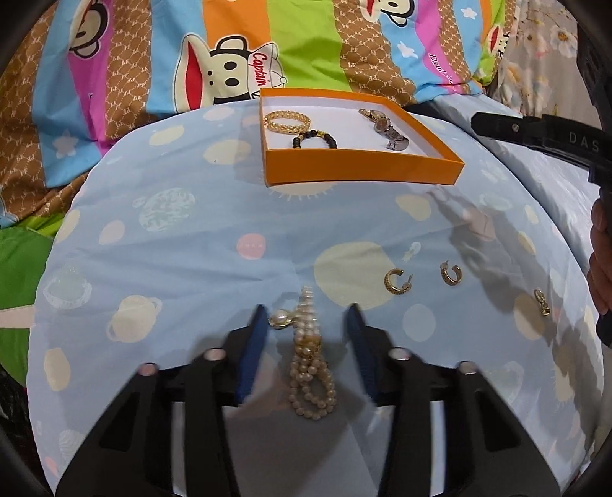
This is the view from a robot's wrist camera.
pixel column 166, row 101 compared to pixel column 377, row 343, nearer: pixel column 377, row 343
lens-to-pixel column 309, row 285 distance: 0.140 metres
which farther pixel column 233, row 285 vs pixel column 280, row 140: pixel column 280, row 140
